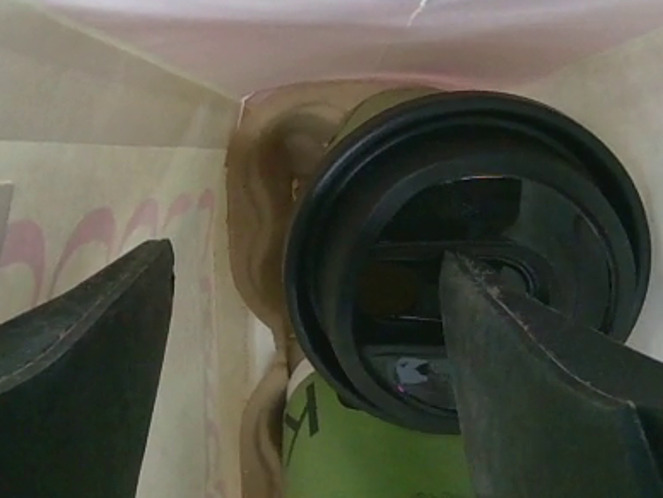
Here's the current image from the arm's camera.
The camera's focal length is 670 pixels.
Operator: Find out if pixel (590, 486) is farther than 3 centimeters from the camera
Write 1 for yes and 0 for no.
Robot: 1
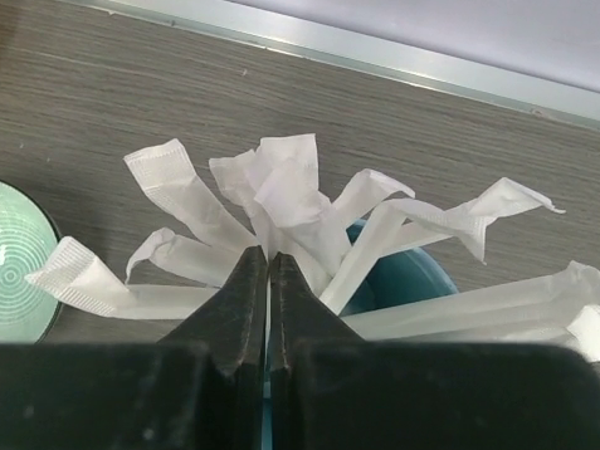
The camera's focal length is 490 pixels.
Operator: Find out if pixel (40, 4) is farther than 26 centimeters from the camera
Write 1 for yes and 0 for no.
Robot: 1
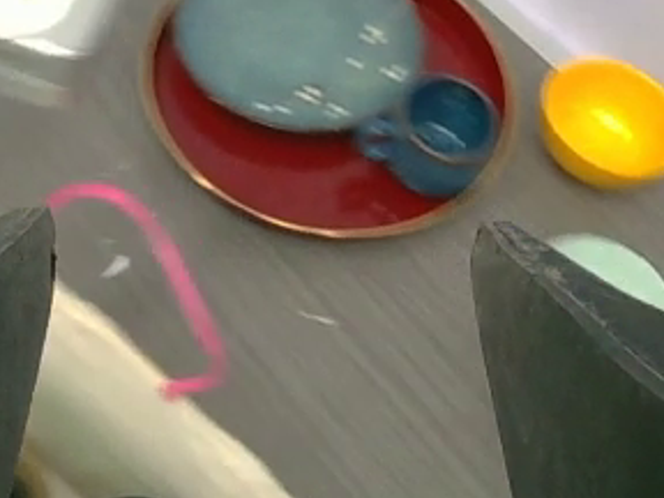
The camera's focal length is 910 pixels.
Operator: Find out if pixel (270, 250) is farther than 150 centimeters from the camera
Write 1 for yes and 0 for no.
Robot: 0
